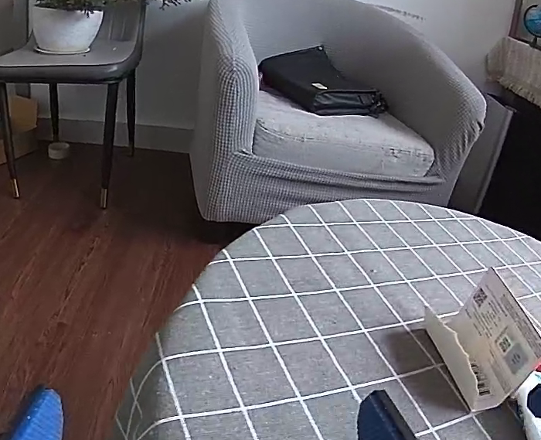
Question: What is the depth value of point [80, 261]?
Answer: 111 centimetres

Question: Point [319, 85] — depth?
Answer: 128 centimetres

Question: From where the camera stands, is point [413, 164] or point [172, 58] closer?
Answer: point [413, 164]

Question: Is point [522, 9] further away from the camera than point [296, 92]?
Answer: yep

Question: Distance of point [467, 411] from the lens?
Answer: 25 centimetres

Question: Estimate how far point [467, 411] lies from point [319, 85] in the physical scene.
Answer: 114 centimetres

